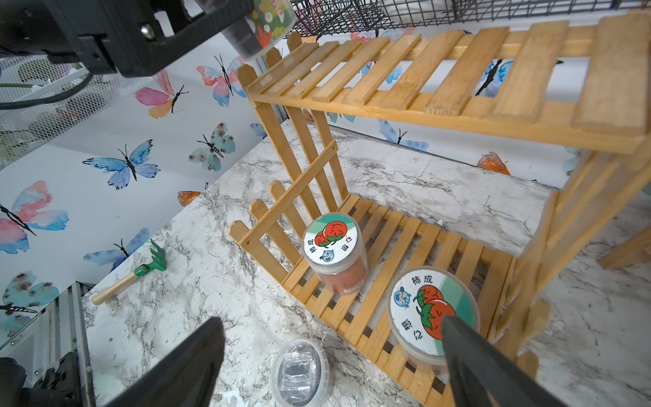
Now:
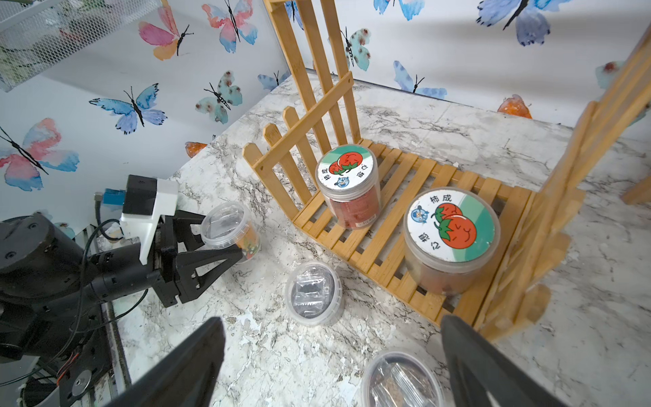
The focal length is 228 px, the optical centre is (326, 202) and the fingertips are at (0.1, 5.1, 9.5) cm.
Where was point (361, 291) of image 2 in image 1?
[350, 364]
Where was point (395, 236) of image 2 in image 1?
[383, 302]
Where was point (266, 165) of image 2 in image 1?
[252, 239]
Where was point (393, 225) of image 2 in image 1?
[380, 291]
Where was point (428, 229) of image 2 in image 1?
[411, 315]
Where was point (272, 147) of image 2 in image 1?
[258, 221]
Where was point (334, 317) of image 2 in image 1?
[323, 399]
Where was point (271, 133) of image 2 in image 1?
[257, 208]
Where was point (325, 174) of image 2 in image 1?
[311, 246]
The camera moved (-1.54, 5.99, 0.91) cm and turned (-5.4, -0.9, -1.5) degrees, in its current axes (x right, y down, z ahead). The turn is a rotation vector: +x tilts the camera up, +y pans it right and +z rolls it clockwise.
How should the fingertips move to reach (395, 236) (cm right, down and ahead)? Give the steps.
Match in image 1: (383, 302)
Lens distortion: small, but non-square pixels can throw off triangulation
Estimated depth ≈ 33.1 cm
Right of the camera ≈ 10.0 cm
Down from the camera ≈ 4.7 cm
Offset = (right, down, depth) − fingertips = (10.0, 4.7, 33.1) − (0.1, 5.1, 9.5) = (9.9, -0.4, 23.6) cm
Would the fingertips close on that exact spot? no
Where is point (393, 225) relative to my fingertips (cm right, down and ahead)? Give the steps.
Match in image 1: (380, 291)
Lens distortion: small, but non-square pixels can throw off triangulation
Estimated depth ≈ 33.0 cm
Right of the camera ≈ 9.6 cm
Down from the camera ≈ 3.2 cm
Offset = (right, down, depth) − fingertips = (9.6, 3.2, 33.0) − (0.1, 5.1, 9.5) = (9.5, -1.9, 23.5) cm
Would the fingertips close on that exact spot? no
